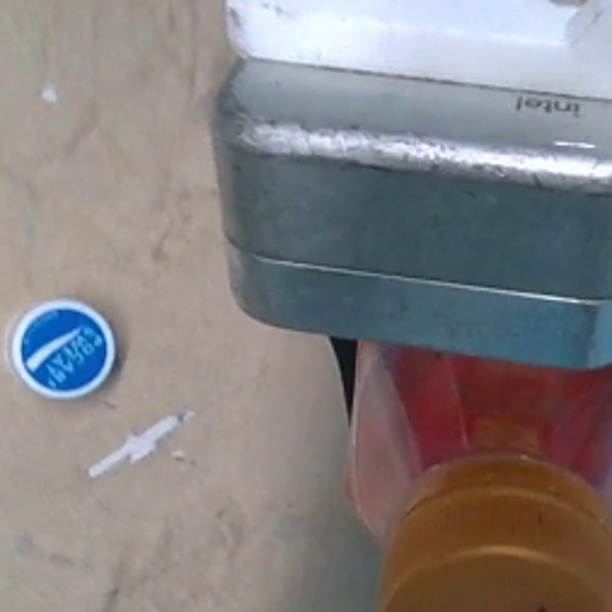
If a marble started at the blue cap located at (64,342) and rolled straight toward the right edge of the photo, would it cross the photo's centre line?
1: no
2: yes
2
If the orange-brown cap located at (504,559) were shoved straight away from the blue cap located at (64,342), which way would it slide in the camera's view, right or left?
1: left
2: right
2
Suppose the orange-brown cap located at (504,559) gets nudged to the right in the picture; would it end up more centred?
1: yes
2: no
2
